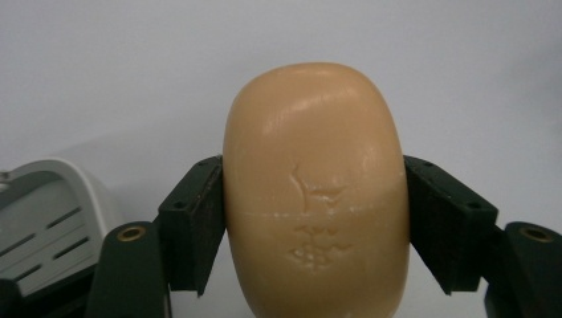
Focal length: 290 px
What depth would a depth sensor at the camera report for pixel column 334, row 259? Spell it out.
Seven centimetres.
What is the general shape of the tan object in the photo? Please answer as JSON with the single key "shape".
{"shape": "rounded oblong"}
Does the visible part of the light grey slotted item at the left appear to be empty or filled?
The visible part of the light grey slotted item appears to be empty.
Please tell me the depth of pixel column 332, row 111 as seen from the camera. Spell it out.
Eight centimetres.
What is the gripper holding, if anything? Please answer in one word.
Soap
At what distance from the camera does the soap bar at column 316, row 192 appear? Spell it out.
Seven centimetres.
